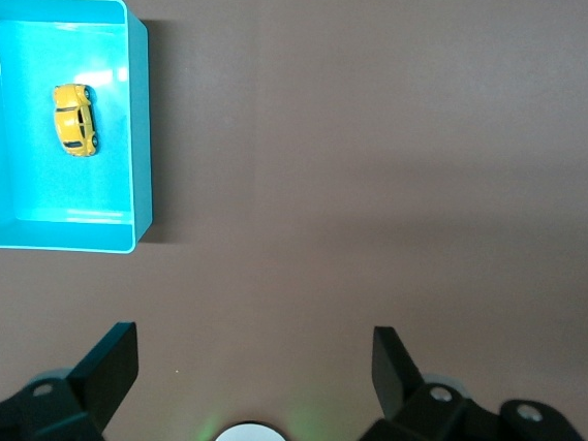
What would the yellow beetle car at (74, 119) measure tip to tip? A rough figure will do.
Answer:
10 cm
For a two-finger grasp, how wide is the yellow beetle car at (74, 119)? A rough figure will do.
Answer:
5 cm
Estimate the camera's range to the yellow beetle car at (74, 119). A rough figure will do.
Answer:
56 cm
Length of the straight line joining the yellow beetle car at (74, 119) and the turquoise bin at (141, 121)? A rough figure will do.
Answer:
10 cm
